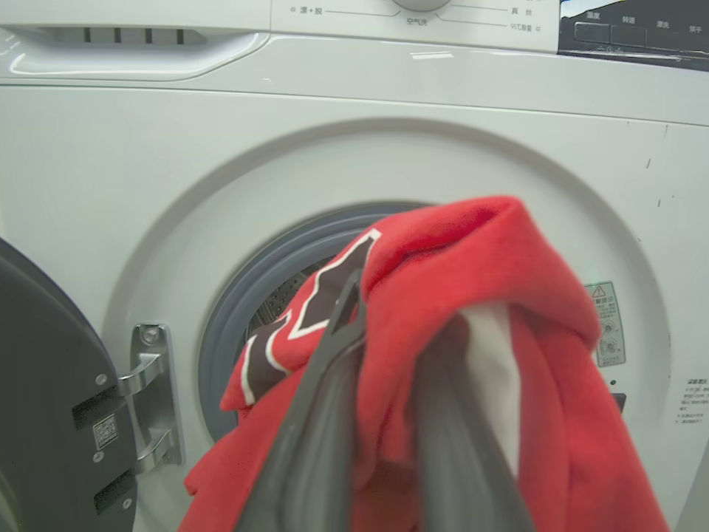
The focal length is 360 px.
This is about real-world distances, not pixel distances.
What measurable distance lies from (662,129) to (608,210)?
0.224ft

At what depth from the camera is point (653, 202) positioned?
249 mm

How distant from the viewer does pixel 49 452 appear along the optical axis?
246mm

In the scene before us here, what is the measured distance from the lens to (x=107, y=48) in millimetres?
256

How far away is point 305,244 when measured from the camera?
0.975 feet

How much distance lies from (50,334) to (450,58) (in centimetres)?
31.1

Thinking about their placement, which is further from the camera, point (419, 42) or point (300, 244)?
point (300, 244)

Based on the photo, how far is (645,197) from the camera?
24.9 cm

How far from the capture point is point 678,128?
0.770 ft

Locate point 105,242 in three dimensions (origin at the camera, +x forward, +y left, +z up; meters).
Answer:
(0.289, 0.185, 0.018)

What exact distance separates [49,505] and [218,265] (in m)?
0.19

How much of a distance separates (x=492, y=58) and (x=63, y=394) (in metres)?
0.36

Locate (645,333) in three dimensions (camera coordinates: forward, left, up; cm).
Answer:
(29.1, -25.3, -6.0)

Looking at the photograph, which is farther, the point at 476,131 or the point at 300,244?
the point at 300,244

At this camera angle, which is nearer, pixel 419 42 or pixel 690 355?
pixel 419 42

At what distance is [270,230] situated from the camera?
296 millimetres

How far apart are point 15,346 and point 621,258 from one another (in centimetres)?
41.8

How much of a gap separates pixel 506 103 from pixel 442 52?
0.186 ft

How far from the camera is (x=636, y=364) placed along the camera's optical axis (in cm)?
30.4

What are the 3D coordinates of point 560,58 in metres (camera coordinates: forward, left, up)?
(0.232, -0.141, 0.143)

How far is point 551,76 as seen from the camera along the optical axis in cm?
23.5
